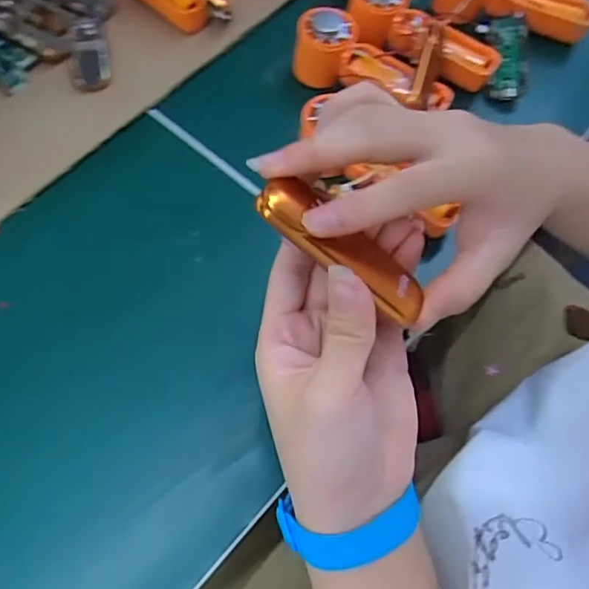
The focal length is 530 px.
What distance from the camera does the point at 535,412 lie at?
0.35 m

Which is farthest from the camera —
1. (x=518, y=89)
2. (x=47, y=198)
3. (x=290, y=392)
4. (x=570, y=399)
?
(x=518, y=89)

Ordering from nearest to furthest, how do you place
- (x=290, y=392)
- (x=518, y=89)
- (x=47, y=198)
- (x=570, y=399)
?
(x=290, y=392)
(x=570, y=399)
(x=47, y=198)
(x=518, y=89)

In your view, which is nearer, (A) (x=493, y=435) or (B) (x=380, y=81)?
(A) (x=493, y=435)

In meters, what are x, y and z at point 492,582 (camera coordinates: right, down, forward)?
(0.080, 0.118, 0.232)

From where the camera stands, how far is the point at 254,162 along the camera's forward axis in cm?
21.9

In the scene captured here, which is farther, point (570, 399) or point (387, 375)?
point (570, 399)

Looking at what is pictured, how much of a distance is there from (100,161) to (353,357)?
0.28 m

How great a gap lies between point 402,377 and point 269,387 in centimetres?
6.1

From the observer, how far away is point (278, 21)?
0.47m

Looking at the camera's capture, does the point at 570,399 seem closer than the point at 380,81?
Yes

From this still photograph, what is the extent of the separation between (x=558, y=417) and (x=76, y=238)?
1.141ft

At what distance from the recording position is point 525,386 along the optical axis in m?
0.38

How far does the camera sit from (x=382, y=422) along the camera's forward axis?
0.24 meters

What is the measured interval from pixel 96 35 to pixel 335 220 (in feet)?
1.22

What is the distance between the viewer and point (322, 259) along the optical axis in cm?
22.2

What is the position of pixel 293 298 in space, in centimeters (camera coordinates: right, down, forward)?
(-0.2, 0.1, 24.6)

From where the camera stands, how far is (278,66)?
452mm

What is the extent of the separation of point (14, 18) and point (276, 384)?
1.389ft

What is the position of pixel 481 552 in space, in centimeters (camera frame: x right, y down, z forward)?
(8.0, 11.1, 24.4)

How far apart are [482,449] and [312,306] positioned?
149 mm

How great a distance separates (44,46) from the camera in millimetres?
424

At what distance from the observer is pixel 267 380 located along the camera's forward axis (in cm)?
23.7
